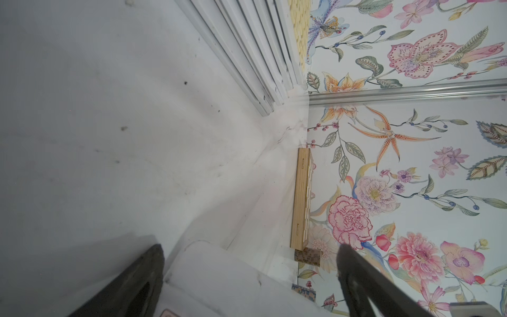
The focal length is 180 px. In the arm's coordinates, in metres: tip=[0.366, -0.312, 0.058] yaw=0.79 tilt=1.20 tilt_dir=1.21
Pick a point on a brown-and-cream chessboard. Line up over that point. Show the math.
Brown-and-cream chessboard: at (300, 197)
Going straight down, the gripper lands at: (185, 236)
Offset right in the image ≈ 0.374 m
Offset up in the image ≈ -0.082 m, ignoring height (the point only appears above the landing spot because of the viewpoint)
Image right, in the arm's axes = (cos(yaw), sin(yaw)) = (cos(0.79), sin(0.79)) = (0.704, 0.710)
Image up, in the arm's axes = (-sin(yaw), cos(yaw)) = (-0.710, 0.704)
Move = offset right × image right + offset up × image up = 0.374 × (0.704, 0.710) + (-0.082) × (-0.710, 0.704) = (0.322, 0.208) m
Goal = tip + move = (0.366, -0.312) + (0.322, 0.208) = (0.688, -0.104) m
Length of the move = √(0.322² + 0.208²) = 0.383 m
Lined up before moving (within 0.02 m)? 0.383 ≥ 0.02, so no
